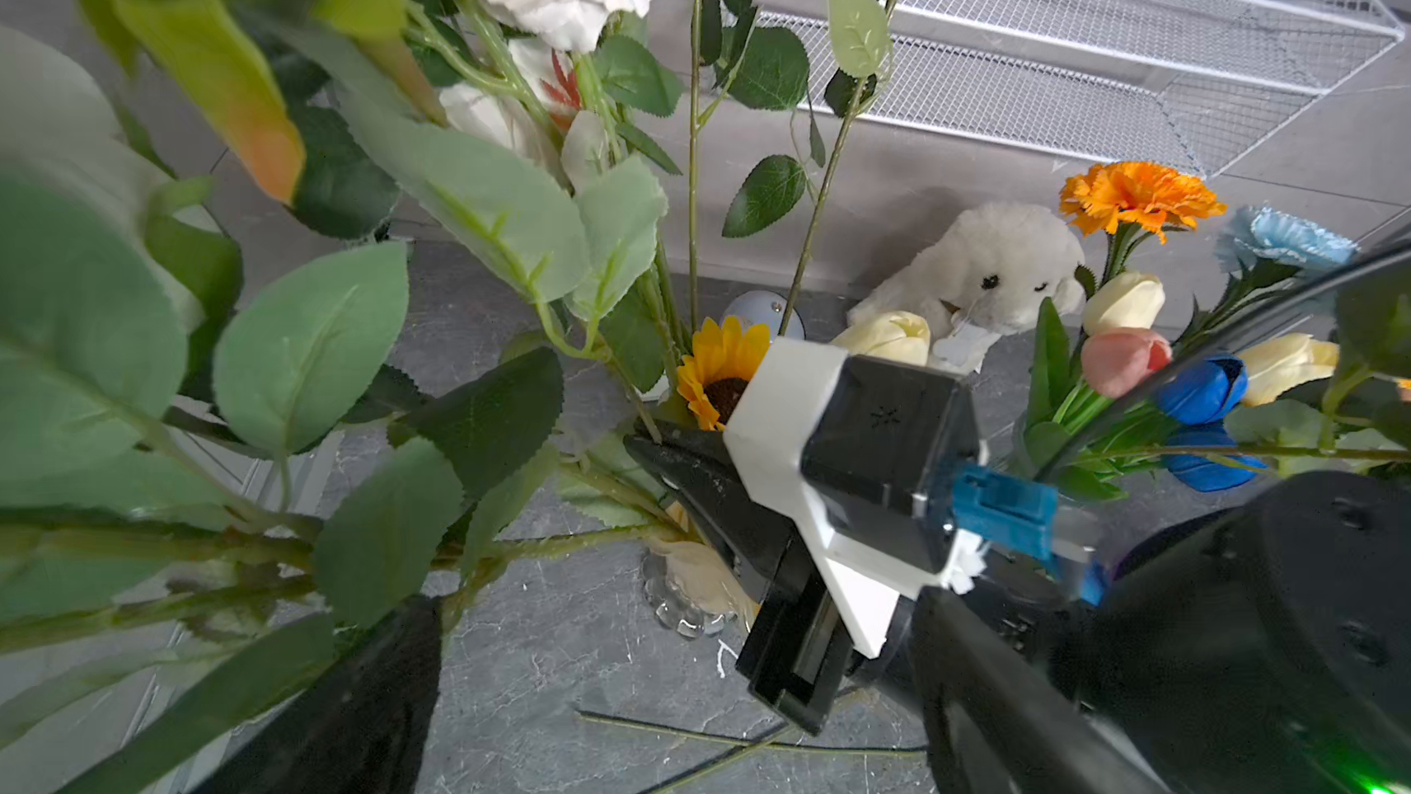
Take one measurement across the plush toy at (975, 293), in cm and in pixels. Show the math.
Real size ≈ 10.4 cm
Endpoints: (933, 245), (1010, 333)
Apparent size = √((1010 − 933)² + (333 − 245)²) = 117 px
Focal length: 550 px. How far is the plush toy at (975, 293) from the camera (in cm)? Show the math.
Depth = focal length × real size / apparent size = 550 × 10.4 / 117 = 48.9 cm
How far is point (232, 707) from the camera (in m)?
0.090
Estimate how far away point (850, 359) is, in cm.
11.7
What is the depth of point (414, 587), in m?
0.106
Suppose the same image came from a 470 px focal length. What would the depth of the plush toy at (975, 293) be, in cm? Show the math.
Depth = focal length × real size / apparent size = 470 × 10.4 / 117 = 41.8 cm
